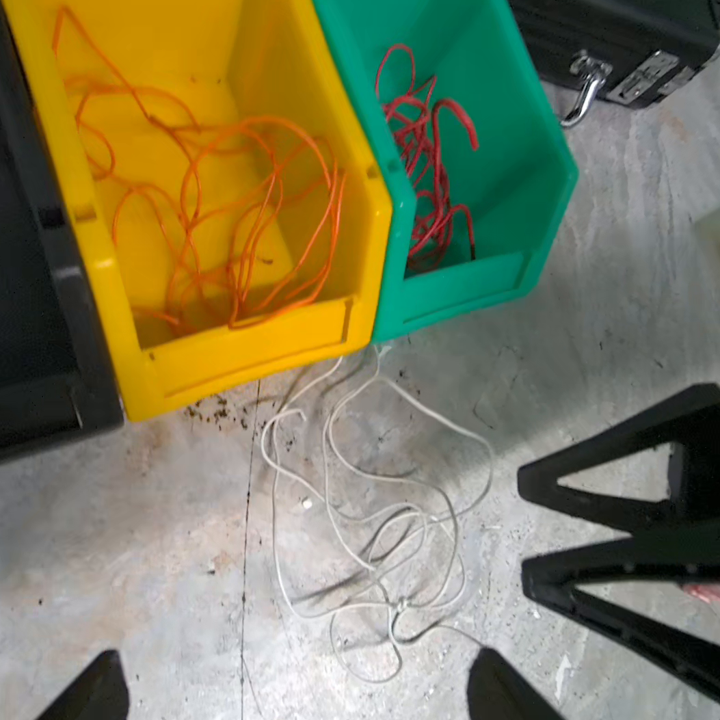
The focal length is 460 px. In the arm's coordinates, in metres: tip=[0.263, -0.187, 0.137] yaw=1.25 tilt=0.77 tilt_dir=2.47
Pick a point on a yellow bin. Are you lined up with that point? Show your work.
Yellow bin: pixel (226, 44)
Spot straight below the gripper: (203, 593)
Offset right in the image ≈ -0.003 m
Offset up in the image ≈ 0.258 m
Image right, in the arm's axes = (cos(yaw), sin(yaw)) = (cos(1.25), sin(1.25)) = (0.315, 0.949)
Image up, in the arm's axes = (-sin(yaw), cos(yaw)) = (-0.949, 0.315)
Move = offset right × image right + offset up × image up = -0.003 × (0.315, 0.949) + 0.258 × (-0.949, 0.315) = (-0.246, 0.078) m
Target = tip + move = (0.263, -0.187) + (-0.246, 0.078) = (0.017, -0.109) m
Distance to move = √((-0.246)² + 0.078²) = 0.258 m
Lined up (within 0.02 m)? 0.258 ≥ 0.02, so no
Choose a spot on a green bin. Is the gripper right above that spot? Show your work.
Green bin: pixel (513, 180)
Spot straight below the gripper: (203, 593)
Offset right in the image ≈ 0.160 m
Offset up in the image ≈ 0.205 m
Image right, in the arm's axes = (cos(yaw), sin(yaw)) = (cos(1.25), sin(1.25)) = (0.315, 0.949)
Image up, in the arm's axes = (-sin(yaw), cos(yaw)) = (-0.949, 0.315)
Move = offset right × image right + offset up × image up = 0.160 × (0.315, 0.949) + 0.205 × (-0.949, 0.315) = (-0.144, 0.216) m
Target = tip + move = (0.263, -0.187) + (-0.144, 0.216) = (0.119, 0.029) m
Distance to move = √((-0.144)² + 0.216²) = 0.260 m
Lined up (within 0.02 m)? 0.260 ≥ 0.02, so no
